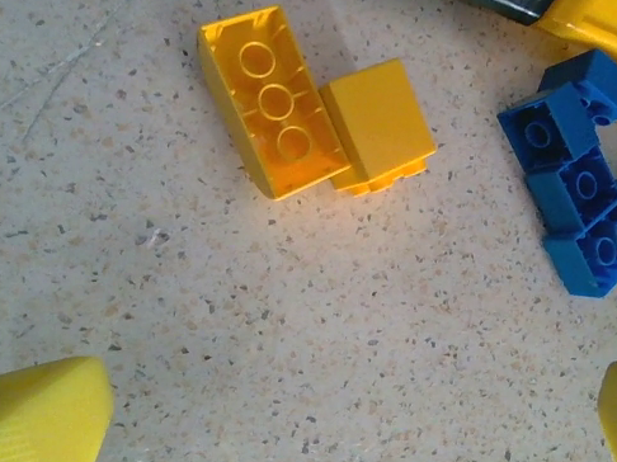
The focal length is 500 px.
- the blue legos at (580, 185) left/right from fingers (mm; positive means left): -109
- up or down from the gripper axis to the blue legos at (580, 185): down
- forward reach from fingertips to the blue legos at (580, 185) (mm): 149
